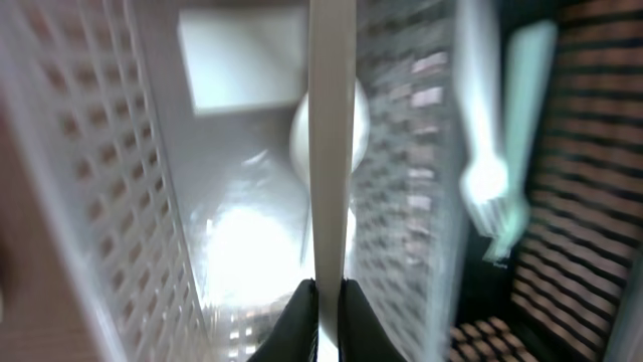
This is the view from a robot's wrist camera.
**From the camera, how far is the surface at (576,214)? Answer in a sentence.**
From the viewpoint of this photo, the surface at (576,214) is 19.5 cm away.

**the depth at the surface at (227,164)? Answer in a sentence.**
The surface at (227,164) lies at roughly 18.2 cm from the camera.

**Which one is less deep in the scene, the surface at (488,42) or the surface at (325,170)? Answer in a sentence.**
Checking the surface at (488,42) against the surface at (325,170), the one with less depth is the surface at (325,170).

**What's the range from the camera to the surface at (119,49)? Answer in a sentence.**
The estimated depth of the surface at (119,49) from the camera is 14.9 cm.

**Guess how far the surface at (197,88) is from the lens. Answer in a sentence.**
The photo places the surface at (197,88) at a depth of 16.6 cm.

